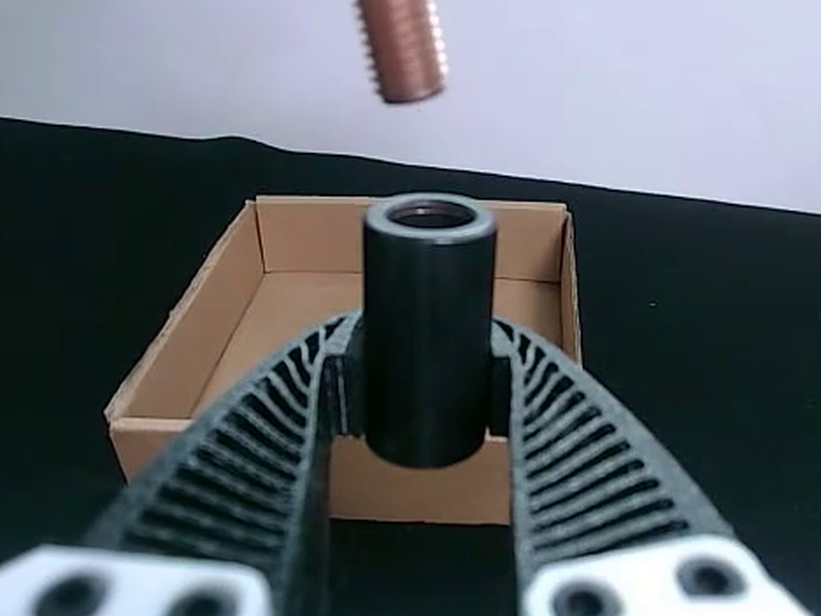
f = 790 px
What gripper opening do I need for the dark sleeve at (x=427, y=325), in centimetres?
1.8 cm

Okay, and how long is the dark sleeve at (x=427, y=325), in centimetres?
4.1 cm

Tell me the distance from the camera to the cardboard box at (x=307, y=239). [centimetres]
38.6 cm

